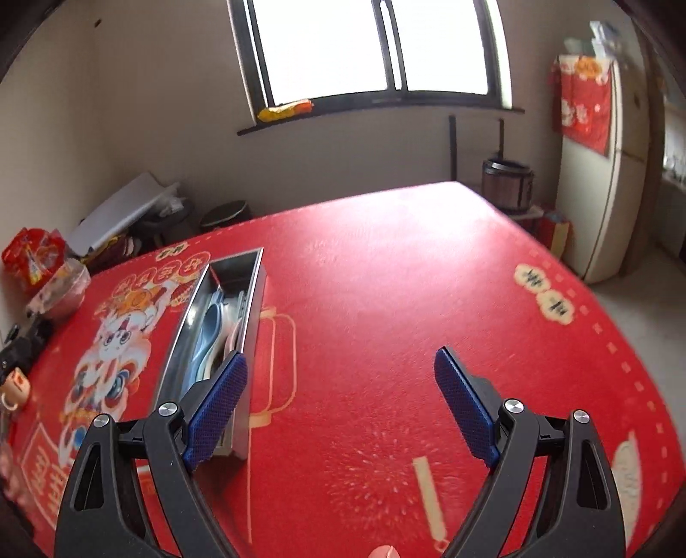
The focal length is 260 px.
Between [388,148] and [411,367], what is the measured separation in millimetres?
1194

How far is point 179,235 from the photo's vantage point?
114.5 centimetres

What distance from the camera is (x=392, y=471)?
0.516ft

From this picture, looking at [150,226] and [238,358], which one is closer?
[238,358]

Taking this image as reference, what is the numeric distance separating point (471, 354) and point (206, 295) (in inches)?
13.26

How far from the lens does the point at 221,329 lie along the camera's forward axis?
26.8cm

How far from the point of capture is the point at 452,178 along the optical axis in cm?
126.1

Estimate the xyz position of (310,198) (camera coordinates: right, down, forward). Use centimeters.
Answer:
(-13.9, -42.7, 126.0)

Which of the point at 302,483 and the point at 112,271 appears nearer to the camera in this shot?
the point at 302,483

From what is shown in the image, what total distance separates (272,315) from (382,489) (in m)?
0.23

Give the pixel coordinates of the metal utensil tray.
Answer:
[253,301]

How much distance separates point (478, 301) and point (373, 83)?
1.31 meters

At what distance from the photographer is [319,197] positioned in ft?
4.14

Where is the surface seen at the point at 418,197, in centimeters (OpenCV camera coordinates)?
(16.9, -18.4, 51.9)

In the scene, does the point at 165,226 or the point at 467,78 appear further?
the point at 467,78

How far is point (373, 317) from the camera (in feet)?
0.93

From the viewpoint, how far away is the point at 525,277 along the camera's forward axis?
284 millimetres

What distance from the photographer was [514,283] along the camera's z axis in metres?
0.28
